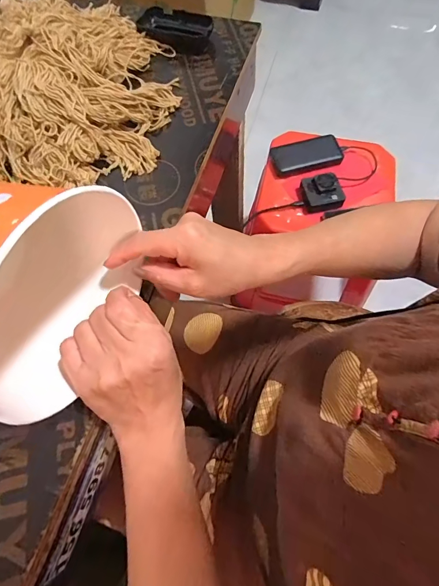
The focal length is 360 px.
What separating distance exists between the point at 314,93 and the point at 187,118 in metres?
1.298

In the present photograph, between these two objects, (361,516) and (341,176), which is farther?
(341,176)

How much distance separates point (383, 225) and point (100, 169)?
0.313 m

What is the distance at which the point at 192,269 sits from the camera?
302mm

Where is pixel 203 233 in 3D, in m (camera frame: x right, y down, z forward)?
(-0.013, -0.052, 0.288)

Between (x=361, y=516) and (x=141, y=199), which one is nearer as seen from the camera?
(x=361, y=516)

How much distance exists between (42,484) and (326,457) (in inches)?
8.47

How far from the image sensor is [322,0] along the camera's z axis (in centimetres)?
164.6

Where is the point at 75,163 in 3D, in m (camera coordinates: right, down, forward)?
(-0.164, -0.151, 0.385)

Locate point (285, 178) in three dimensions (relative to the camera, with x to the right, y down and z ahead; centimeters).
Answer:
(14.8, -26.6, 77.9)

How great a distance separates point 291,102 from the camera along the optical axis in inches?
56.92

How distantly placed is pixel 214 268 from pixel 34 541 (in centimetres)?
23.4

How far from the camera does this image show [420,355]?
272 millimetres

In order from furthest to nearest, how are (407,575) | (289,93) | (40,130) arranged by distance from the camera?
1. (289,93)
2. (40,130)
3. (407,575)

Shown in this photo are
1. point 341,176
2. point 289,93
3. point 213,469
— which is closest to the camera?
point 213,469

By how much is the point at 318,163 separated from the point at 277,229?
7.64 inches

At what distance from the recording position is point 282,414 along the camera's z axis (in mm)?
379

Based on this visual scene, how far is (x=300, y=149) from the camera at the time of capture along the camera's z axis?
30.84 inches

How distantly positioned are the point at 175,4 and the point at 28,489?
54.02 inches

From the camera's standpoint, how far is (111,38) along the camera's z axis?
0.412 m

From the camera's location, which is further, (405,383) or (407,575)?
(405,383)

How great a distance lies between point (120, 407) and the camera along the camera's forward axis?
29.6 centimetres

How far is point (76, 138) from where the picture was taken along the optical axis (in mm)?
374
